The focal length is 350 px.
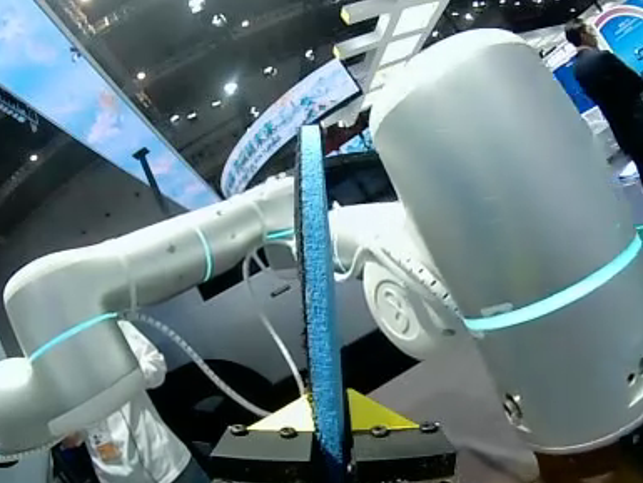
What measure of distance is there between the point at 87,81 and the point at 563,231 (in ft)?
21.097

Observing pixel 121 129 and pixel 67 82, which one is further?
pixel 121 129

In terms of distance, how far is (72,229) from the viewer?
20.042ft

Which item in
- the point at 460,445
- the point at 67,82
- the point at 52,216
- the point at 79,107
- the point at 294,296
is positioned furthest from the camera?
the point at 52,216

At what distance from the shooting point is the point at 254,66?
6.344 meters

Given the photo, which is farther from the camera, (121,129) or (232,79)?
(232,79)

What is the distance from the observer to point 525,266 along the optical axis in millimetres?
108

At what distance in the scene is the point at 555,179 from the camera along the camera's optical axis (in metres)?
0.100

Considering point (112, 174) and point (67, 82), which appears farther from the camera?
point (112, 174)

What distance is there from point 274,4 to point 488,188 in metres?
6.698

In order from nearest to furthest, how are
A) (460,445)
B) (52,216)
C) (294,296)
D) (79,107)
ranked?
(460,445)
(294,296)
(79,107)
(52,216)

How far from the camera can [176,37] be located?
4.937m

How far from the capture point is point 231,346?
2.489 metres

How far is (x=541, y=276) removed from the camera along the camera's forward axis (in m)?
0.104

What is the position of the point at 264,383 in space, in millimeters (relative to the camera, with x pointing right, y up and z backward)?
(-437, -1067, -2511)

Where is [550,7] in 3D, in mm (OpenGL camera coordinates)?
(5558, 5975, -5997)

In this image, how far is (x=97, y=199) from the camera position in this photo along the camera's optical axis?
637.2cm

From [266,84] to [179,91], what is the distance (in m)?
1.843

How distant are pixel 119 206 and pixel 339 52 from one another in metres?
5.578

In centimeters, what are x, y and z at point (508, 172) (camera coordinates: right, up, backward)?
(6.3, 2.4, -10.6)

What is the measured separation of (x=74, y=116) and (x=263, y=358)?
5.483m

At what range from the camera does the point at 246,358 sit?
2.498m

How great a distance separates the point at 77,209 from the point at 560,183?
8.076 metres
